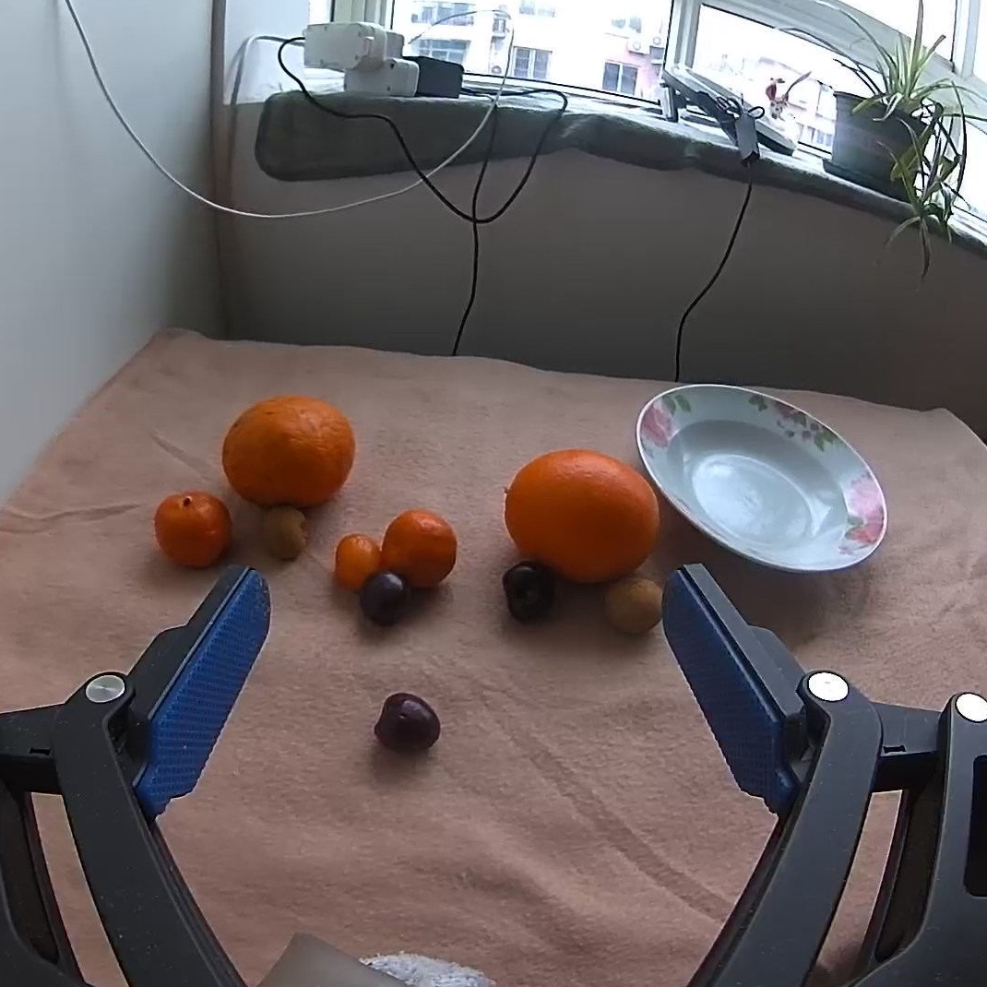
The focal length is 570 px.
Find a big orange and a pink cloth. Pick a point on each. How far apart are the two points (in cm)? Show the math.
Big orange: pixel (581, 513), depth: about 24.9 cm
Pink cloth: pixel (571, 846), depth: about 16.1 cm
Offset in the image plane: about 11.5 cm
Depth offset = 24.9 - 16.1 = 8.8 cm
Distance = sqrt(offset in the image plane^2 + depth offset^2) = sqrt(11.5^2 + 8.8^2) = 14.5 cm
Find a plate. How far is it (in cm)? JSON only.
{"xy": [766, 480], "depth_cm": 34.5}
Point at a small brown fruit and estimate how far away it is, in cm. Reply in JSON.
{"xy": [633, 604], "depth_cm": 24.1}
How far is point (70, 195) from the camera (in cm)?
28.3
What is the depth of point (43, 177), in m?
0.25
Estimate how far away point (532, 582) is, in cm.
25.0
